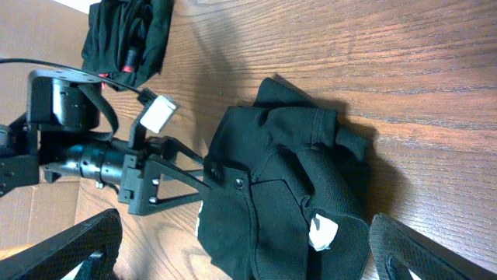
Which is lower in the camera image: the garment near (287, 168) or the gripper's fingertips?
In the camera image, the gripper's fingertips appear lower than the garment near (287, 168).
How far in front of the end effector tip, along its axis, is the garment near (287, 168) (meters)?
I'd say 0.15 m.
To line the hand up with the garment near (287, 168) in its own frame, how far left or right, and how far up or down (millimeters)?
Go 41 mm to the right and 62 mm down.
